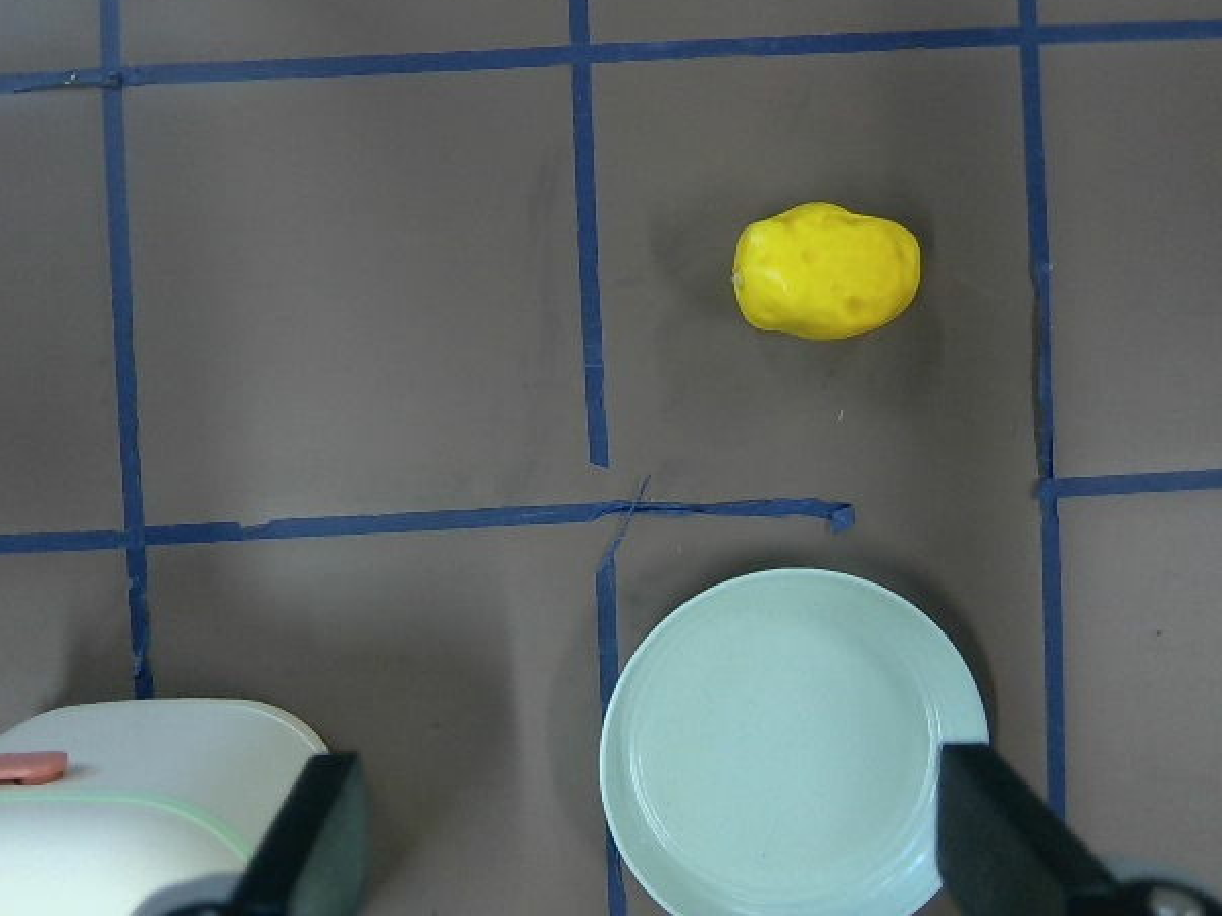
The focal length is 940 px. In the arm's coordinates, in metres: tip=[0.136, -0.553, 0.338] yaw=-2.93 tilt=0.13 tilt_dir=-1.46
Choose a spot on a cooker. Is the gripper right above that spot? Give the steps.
Cooker: at (123, 774)
Spot straight below the gripper: (592, 557)
Error right in the image ≈ -0.185 m
Error up in the image ≈ -0.066 m
Image right, in the arm's axes = (cos(yaw), sin(yaw)) = (cos(-2.93), sin(-2.93)) = (-0.978, -0.210)
Image up, in the arm's axes = (-sin(yaw), cos(yaw)) = (0.210, -0.978)
Move = error right * image right + error up * image up = -0.185 * (-0.978, -0.210) + (-0.066) * (0.210, -0.978) = (0.167, 0.103) m
Target = tip + move = (0.136, -0.553) + (0.167, 0.103) = (0.303, -0.450) m
Length of the move = sqrt(0.167^2 + 0.103^2) = 0.196 m
Lined up (within 0.02 m)? 0.196 >= 0.02, so no
